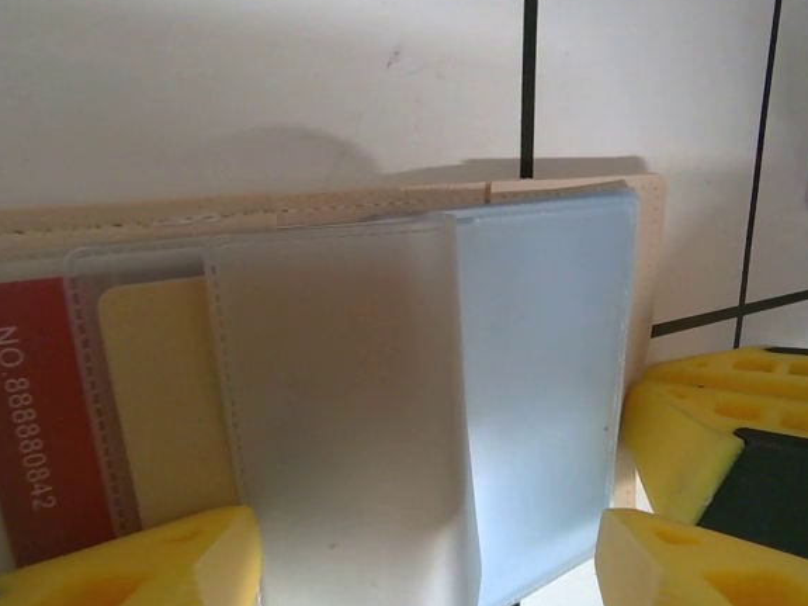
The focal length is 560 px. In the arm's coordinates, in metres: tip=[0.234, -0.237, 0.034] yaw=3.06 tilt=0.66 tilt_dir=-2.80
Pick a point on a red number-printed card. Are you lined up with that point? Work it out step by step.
Red number-printed card: pixel (31, 412)
Where the gripper would land if it went straight down: (400, 510)
Gap right in the image ≈ -0.052 m
Gap up in the image ≈ 0.026 m
Image right, in the arm's axes = (cos(yaw), sin(yaw)) = (cos(3.06), sin(3.06)) = (-0.997, 0.082)
Image up, in the arm's axes = (-sin(yaw), cos(yaw)) = (-0.082, -0.997)
Move = gap right * image right + gap up * image up = -0.052 * (-0.997, 0.082) + 0.026 * (-0.082, -0.997) = (0.050, -0.030) m
Target = tip + move = (0.234, -0.237) + (0.050, -0.030) = (0.284, -0.267) m
Length of the move = sqrt(0.050^2 + (-0.030)^2) = 0.058 m
Lined up (within 0.02 m)? 0.058 >= 0.02, so no
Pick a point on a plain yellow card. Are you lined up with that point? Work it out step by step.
Plain yellow card: pixel (163, 397)
Where the gripper would land if it went straight down: (400, 510)
Gap right in the image ≈ -0.035 m
Gap up in the image ≈ 0.026 m
Image right, in the arm's axes = (cos(yaw), sin(yaw)) = (cos(3.06), sin(3.06)) = (-0.997, 0.082)
Image up, in the arm's axes = (-sin(yaw), cos(yaw)) = (-0.082, -0.997)
Move = gap right * image right + gap up * image up = -0.035 * (-0.997, 0.082) + 0.026 * (-0.082, -0.997) = (0.033, -0.029) m
Target = tip + move = (0.234, -0.237) + (0.033, -0.029) = (0.267, -0.266) m
Length of the move = sqrt(0.033^2 + (-0.029)^2) = 0.044 m
Lined up (within 0.02 m)? 0.044 >= 0.02, so no
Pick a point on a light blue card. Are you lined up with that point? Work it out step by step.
Light blue card: pixel (548, 397)
Where the gripper would land if it went straight down: (400, 510)
Gap right in the image ≈ 0.045 m
Gap up in the image ≈ 0.012 m
Image right, in the arm's axes = (cos(yaw), sin(yaw)) = (cos(3.06), sin(3.06)) = (-0.997, 0.082)
Image up, in the arm's axes = (-sin(yaw), cos(yaw)) = (-0.082, -0.997)
Move = gap right * image right + gap up * image up = 0.045 * (-0.997, 0.082) + 0.012 * (-0.082, -0.997) = (-0.046, -0.008) m
Target = tip + move = (0.234, -0.237) + (-0.046, -0.008) = (0.188, -0.245) m
Length of the move = sqrt((-0.046)^2 + (-0.008)^2) = 0.047 m
Lined up (within 0.02 m)? 0.047 >= 0.02, so no
